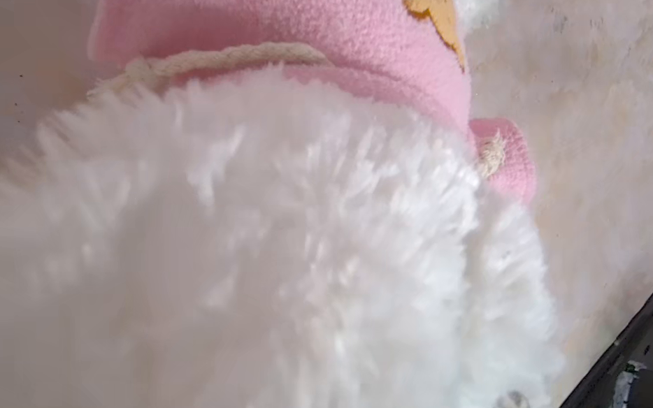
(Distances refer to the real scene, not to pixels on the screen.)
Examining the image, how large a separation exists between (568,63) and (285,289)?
42.1 cm

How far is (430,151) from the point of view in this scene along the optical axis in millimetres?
68

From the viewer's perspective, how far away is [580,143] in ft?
1.369

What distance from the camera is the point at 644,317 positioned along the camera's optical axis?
0.515 metres

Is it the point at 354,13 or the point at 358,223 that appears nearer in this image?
the point at 358,223

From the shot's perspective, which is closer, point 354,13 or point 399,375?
point 399,375

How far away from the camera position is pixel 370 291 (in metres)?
0.056

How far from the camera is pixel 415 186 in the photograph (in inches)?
2.52

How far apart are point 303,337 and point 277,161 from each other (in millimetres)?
19

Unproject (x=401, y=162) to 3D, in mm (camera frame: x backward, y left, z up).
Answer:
(-64, -10, 5)

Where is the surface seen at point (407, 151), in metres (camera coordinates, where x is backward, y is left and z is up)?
(-0.065, -0.011, 0.007)

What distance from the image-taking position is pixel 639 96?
0.491 metres

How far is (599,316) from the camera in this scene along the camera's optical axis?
0.453 metres

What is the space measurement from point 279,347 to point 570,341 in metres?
0.440

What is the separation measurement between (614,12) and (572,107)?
121 mm

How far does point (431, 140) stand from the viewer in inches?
2.74

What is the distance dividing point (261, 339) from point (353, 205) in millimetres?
18

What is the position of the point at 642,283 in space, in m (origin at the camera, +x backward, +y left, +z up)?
(-0.517, -0.338, -0.078)

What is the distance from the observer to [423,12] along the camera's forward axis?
5.32 inches
